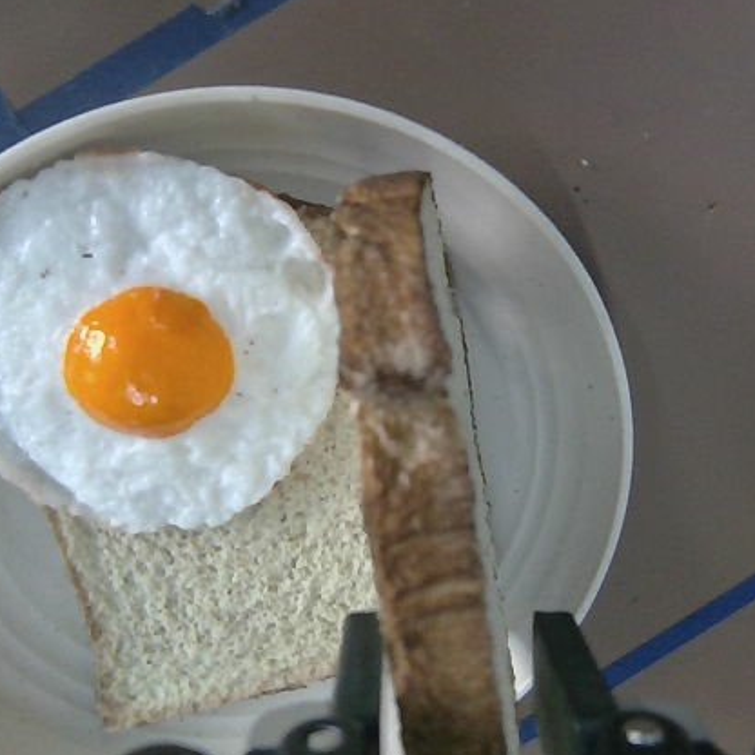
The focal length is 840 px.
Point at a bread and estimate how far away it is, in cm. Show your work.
Position in the image: (423, 509)
Endpoints: (362, 496), (480, 478)
Size in pixels = √((480 − 362)² + (496 − 478)²) = 119 px
Actual size ≈ 1.8 cm
Depth = focal length × actual size / size in pixels = 840 × 1.8 / 119 = 12.7 cm
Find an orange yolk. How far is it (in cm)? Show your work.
Position in the image: (149, 354)
Endpoints: (81, 406), (213, 319)
Size in pixels = √((213 − 81)² + (406 − 319)²) = 158 px
Actual size ≈ 3.5 cm
Depth = focal length × actual size / size in pixels = 840 × 3.5 / 158 = 18.6 cm
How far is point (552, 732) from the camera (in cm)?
14.3
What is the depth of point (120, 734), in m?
0.233
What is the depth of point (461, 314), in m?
0.225
